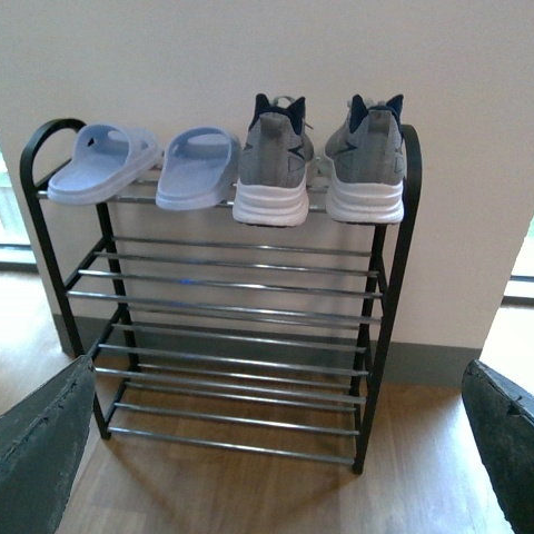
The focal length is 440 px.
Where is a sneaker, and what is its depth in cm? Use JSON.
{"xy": [270, 195], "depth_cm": 49.6}
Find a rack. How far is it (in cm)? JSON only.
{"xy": [231, 386], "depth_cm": 94.0}
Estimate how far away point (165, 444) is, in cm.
86.7
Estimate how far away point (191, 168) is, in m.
0.549
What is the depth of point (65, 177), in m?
0.576
